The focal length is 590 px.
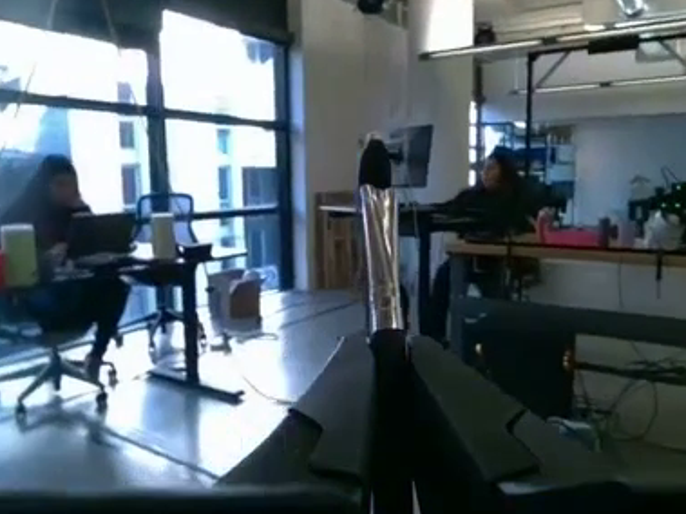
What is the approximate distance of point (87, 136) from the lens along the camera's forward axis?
147.49 inches

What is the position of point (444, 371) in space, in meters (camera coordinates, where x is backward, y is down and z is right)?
(-0.088, 0.017, 0.015)

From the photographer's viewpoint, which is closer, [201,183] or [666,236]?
[666,236]

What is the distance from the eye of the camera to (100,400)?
10.078 ft

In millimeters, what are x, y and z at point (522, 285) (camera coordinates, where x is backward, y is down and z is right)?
(-2983, 142, 908)

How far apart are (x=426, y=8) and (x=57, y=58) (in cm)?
307.9

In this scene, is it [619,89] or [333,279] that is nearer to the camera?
[619,89]

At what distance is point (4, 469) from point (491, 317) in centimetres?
216.4

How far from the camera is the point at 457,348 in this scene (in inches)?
111.20

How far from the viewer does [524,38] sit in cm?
518.3

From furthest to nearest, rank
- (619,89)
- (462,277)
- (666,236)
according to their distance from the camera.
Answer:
(619,89)
(462,277)
(666,236)

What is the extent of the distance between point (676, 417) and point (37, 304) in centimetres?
304.9

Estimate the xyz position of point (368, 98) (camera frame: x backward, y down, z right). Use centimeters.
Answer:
(-536.7, -144.8, 23.1)

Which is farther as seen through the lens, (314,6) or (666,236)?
(314,6)

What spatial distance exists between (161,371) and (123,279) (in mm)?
810

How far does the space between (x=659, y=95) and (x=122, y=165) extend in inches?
157.49

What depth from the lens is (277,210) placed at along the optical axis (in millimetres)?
5137

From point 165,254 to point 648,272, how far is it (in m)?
2.271

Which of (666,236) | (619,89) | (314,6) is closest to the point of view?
(666,236)

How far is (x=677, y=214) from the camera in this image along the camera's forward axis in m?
2.419

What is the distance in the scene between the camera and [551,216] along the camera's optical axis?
9.431 feet

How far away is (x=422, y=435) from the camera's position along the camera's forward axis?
0.085m

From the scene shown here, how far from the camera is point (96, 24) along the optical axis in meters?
3.689
